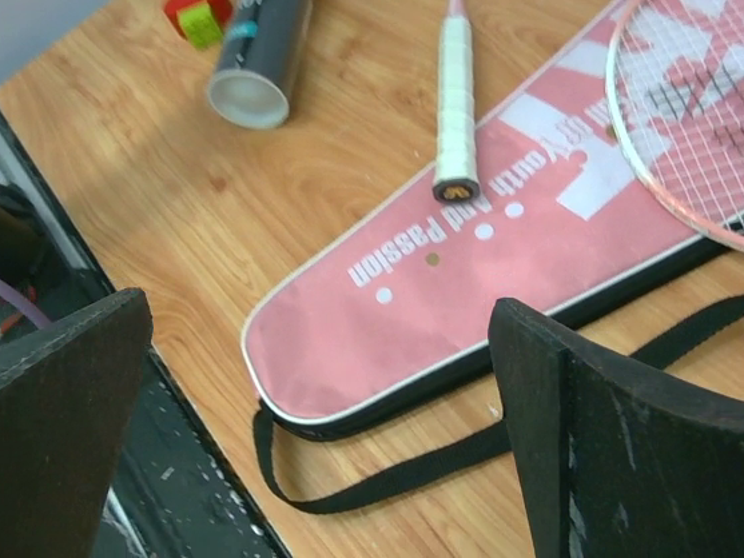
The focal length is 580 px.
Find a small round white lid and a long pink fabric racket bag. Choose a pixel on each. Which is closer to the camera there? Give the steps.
Small round white lid: at (249, 103), depth ≈ 46.4 cm
Long pink fabric racket bag: at (367, 327), depth ≈ 35.3 cm
Comparison: 35.3 < 46.4
Closer to the camera: long pink fabric racket bag
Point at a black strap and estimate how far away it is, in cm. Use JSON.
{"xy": [473, 450], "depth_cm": 31.3}
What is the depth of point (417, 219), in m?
0.38
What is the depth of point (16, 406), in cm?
8.9
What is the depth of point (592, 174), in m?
0.36
